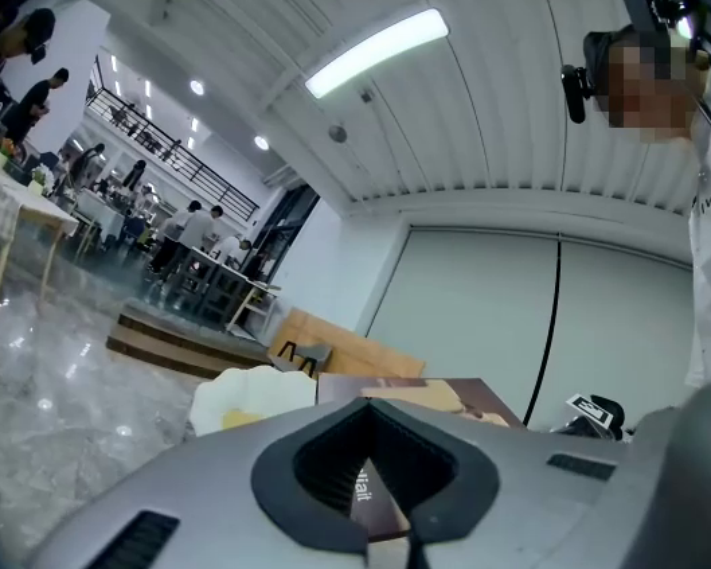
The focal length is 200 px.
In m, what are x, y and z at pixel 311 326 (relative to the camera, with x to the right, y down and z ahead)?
(-0.544, 0.504, 2.405)

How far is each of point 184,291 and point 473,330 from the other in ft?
11.229

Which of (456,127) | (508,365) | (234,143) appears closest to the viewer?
(508,365)

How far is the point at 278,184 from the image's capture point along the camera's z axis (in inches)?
297.91

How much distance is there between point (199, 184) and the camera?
5888mm

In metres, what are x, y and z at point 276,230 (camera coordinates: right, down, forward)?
(-2.463, -1.686, 6.041)

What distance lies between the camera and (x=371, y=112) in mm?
1627

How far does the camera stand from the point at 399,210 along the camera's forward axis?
253.3cm

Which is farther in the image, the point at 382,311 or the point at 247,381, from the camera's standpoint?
the point at 382,311

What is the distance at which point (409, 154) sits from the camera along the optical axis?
192.7cm

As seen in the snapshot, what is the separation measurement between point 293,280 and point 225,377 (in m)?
2.358

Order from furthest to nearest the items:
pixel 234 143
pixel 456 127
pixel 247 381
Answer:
pixel 234 143, pixel 456 127, pixel 247 381

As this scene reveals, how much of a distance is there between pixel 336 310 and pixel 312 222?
2271 mm

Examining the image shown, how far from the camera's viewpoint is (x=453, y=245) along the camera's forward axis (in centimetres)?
210.0

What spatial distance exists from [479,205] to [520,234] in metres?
0.524

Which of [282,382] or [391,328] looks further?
[391,328]

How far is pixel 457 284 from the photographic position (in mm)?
1867

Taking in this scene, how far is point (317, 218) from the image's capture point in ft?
12.720

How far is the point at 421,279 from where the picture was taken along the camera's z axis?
215.8 centimetres

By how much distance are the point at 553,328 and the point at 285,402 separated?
2.039 meters

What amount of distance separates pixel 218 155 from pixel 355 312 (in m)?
8.161

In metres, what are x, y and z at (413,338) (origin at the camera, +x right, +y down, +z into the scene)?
(0.566, 0.527, 1.884)

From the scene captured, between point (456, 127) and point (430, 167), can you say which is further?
point (430, 167)
